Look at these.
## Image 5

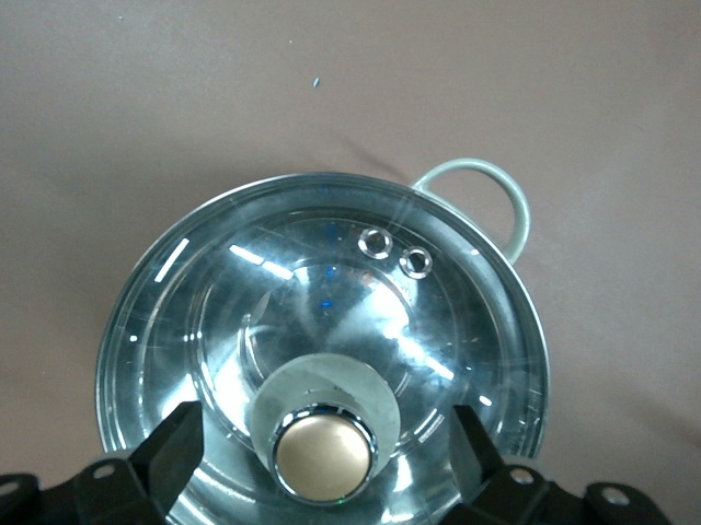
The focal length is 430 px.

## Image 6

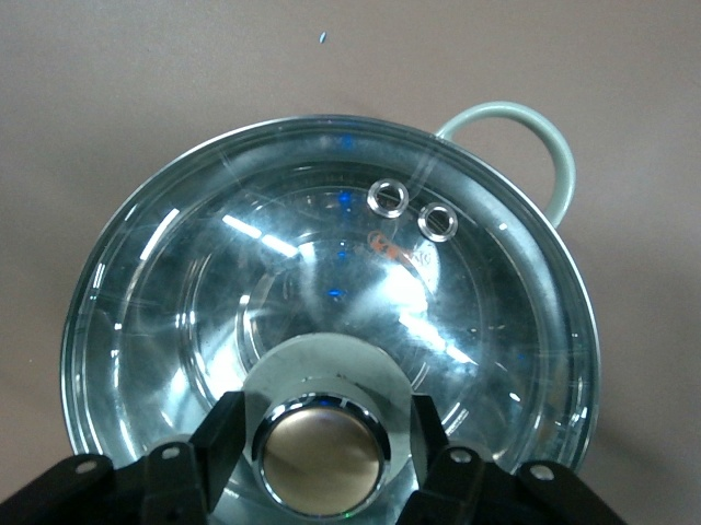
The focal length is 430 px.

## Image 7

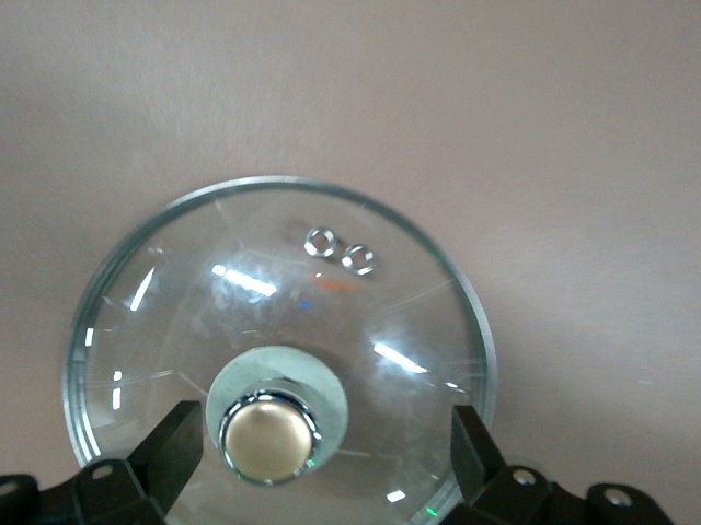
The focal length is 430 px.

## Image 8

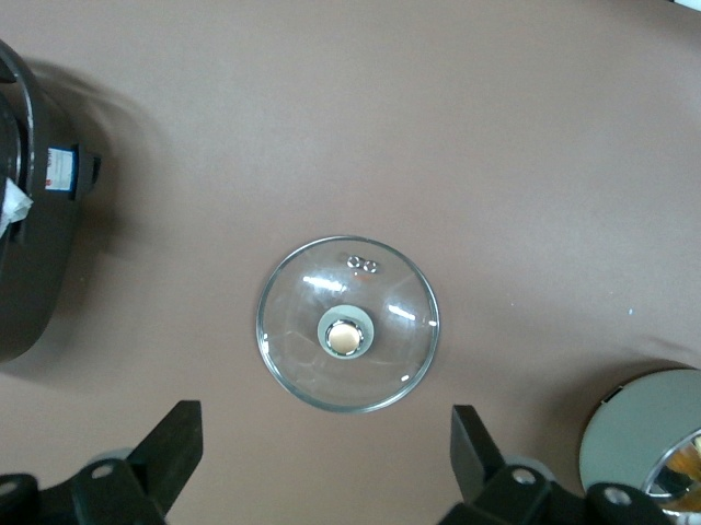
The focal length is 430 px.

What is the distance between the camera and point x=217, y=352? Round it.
58 cm

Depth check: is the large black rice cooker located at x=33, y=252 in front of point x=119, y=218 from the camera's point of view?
yes

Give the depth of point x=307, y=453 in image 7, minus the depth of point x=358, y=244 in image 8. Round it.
-36 cm

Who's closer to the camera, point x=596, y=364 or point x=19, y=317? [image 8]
point x=19, y=317

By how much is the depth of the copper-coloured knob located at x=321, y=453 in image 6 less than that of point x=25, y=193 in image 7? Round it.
9 cm

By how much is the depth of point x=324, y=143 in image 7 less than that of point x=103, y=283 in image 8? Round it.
34 cm

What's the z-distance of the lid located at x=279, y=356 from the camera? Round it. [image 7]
21 cm

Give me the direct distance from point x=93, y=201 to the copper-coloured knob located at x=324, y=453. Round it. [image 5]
29 cm

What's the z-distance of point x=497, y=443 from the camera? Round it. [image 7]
26 cm

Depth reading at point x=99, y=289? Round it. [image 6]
19 cm

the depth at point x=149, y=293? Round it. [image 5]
22 cm

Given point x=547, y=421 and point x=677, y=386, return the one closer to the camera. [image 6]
point x=547, y=421

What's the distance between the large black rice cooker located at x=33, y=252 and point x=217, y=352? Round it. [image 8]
24 cm

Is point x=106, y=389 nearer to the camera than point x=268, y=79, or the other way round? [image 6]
point x=106, y=389

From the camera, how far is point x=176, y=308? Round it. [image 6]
22 cm

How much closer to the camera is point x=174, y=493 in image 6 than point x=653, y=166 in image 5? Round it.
26 cm

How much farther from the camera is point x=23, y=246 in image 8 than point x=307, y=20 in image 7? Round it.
21 cm

